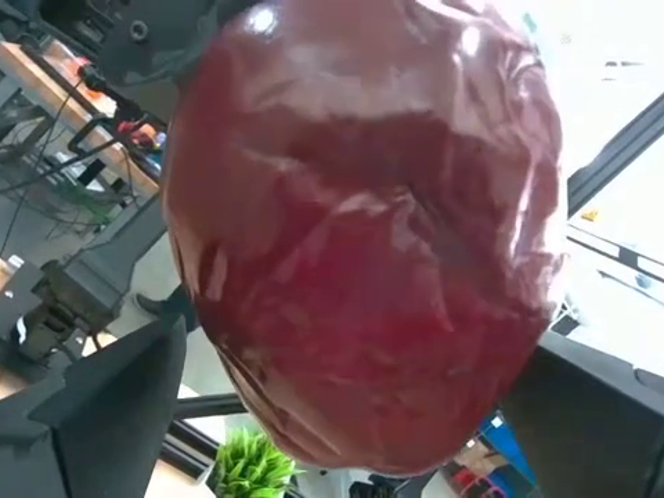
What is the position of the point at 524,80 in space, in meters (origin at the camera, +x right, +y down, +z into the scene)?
(0.029, -0.026, 0.071)

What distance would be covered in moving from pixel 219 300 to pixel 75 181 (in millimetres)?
2881

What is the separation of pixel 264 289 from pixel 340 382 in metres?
0.019

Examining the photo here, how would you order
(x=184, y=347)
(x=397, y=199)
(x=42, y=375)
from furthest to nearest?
1. (x=42, y=375)
2. (x=184, y=347)
3. (x=397, y=199)

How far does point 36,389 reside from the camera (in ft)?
0.208

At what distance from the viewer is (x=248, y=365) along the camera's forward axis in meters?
0.076

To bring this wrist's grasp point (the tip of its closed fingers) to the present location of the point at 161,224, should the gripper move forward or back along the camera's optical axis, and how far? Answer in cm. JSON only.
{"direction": "forward", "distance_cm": 40.1}

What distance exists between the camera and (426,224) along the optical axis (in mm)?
68

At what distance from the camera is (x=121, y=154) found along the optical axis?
1.577 metres

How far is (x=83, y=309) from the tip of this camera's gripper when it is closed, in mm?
455

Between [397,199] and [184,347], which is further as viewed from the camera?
[184,347]

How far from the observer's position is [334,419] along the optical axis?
75 millimetres

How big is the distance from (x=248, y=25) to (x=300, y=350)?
54mm

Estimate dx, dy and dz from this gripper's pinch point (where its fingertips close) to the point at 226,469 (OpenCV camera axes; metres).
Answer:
(-0.125, 0.238, 0.401)

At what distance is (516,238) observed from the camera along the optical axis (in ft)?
0.233

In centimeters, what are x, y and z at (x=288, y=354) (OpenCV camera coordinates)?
(-0.7, 1.7, 7.2)

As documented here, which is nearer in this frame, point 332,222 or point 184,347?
point 332,222

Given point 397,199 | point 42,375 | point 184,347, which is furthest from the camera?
point 42,375

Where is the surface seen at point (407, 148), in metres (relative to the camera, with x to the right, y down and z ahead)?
(0.011, -0.015, 0.067)

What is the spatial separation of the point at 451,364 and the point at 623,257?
3.410 metres

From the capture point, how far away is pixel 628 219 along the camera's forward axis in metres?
3.014

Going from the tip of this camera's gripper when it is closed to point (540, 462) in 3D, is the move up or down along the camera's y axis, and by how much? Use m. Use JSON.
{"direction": "down", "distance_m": 0.021}

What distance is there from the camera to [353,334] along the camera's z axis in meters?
0.069

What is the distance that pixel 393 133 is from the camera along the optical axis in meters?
0.067

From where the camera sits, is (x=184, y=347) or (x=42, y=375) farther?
(x=42, y=375)

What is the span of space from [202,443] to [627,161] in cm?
71.1
